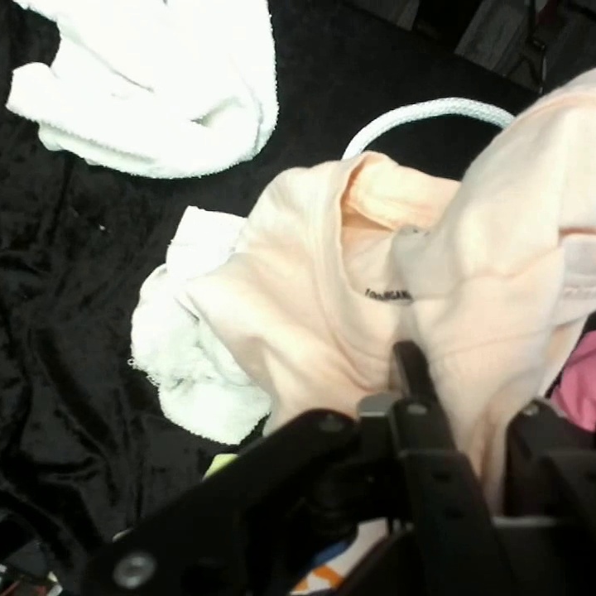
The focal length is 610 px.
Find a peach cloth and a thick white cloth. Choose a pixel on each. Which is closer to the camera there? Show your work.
Peach cloth: at (389, 255), depth: about 17.0 cm
Thick white cloth: at (150, 98), depth: about 52.4 cm
Comparison: 17.0 < 52.4
Closer: peach cloth
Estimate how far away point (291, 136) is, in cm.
55.2
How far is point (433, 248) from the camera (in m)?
0.153
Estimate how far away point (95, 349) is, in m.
0.558
